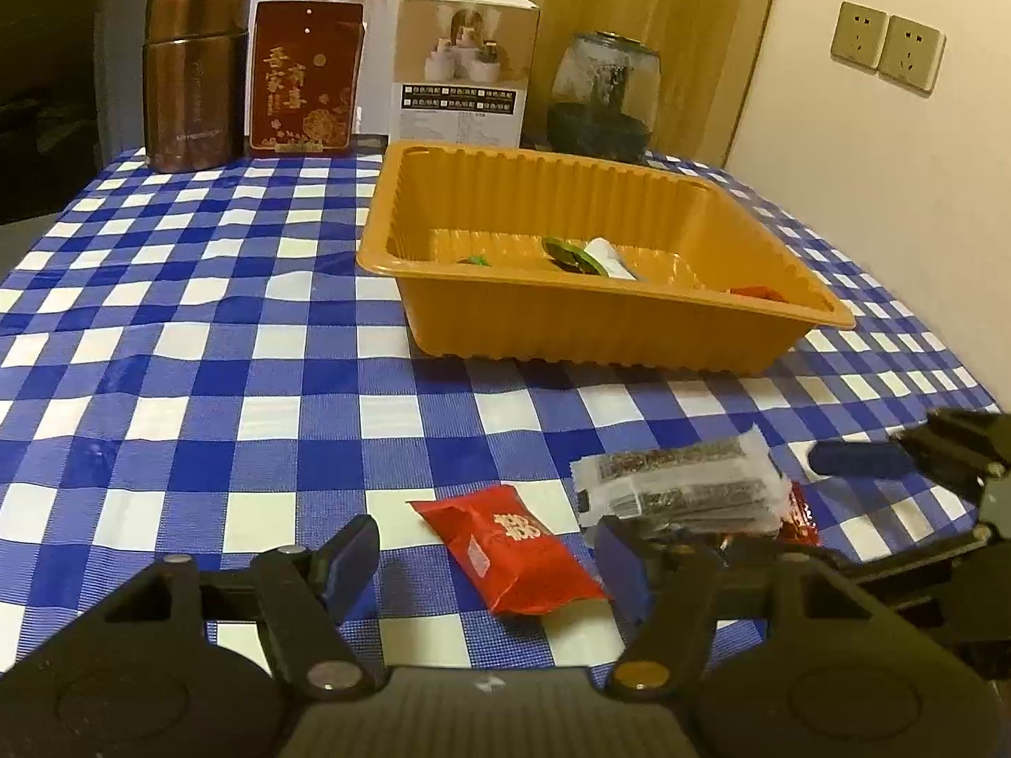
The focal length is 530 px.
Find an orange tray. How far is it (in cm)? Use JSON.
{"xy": [749, 338], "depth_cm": 26.7}
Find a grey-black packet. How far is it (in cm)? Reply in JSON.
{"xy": [678, 486], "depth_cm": 19.0}
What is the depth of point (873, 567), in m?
0.130
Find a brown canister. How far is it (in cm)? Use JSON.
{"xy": [192, 79], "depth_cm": 37.1}
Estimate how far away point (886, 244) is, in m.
0.474
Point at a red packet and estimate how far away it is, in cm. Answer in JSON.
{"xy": [514, 550], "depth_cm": 15.9}
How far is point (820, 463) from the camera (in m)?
0.222
